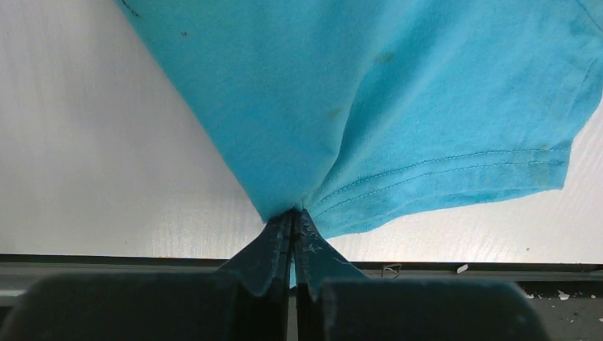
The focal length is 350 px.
further back: point x=186, y=115 or point x=562, y=229: point x=562, y=229
closest between point x=33, y=113 and point x=66, y=221: point x=33, y=113
estimated depth of point x=219, y=243: 16.9 centimetres
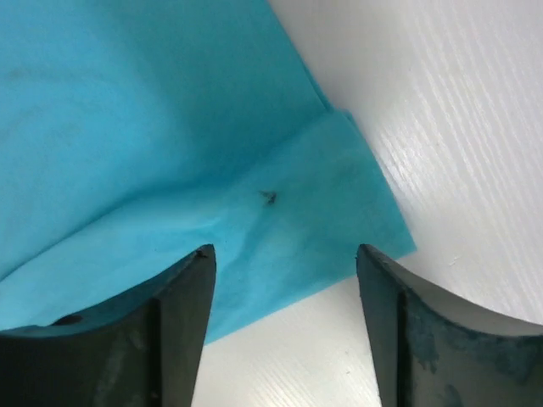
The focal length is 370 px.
further back: point x=478, y=24 or point x=408, y=315: point x=478, y=24
estimated depth of point x=382, y=231: 22.8 centimetres
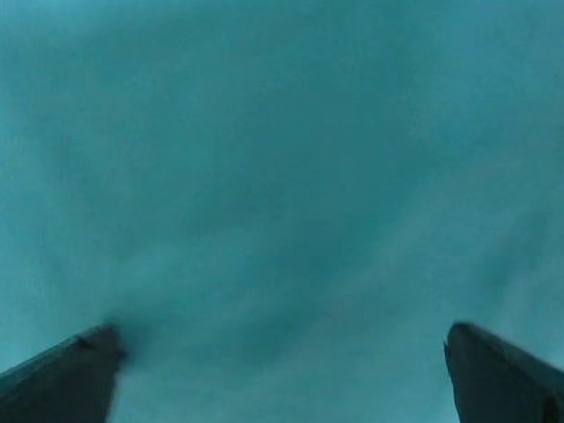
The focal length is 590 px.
further back: point x=212, y=349 or point x=241, y=23: point x=212, y=349
estimated depth of point x=394, y=305: 16.2 centimetres
